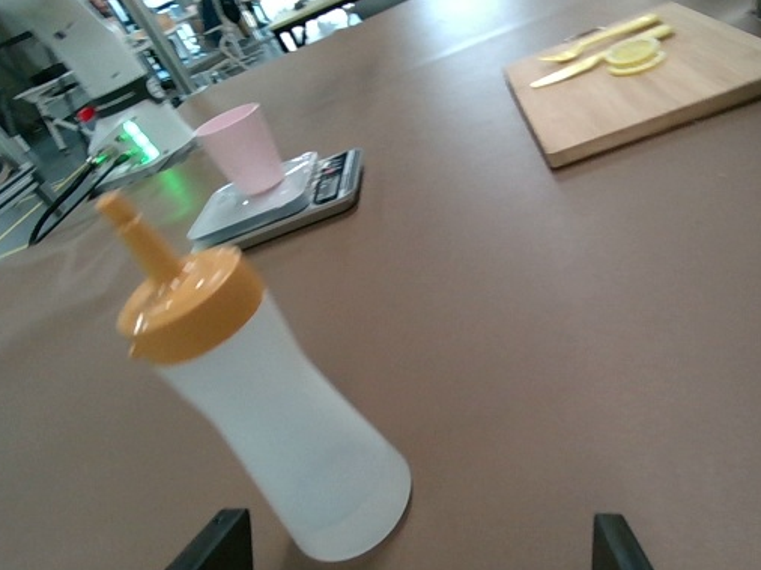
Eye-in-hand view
**Question:** To hide the orange cap seen at <196, 298>, which half of the photo should you cover, the left or right?
**Answer:** left

**Question:** To tow the orange cap seen at <196, 298> toward the nearer side edge of the picture, do you pull it left?
**Answer:** yes

**Question:** From the viewpoint of someone looking out from the camera, is the pink cup seen at <236, 137> on their left or right?
**Answer:** left

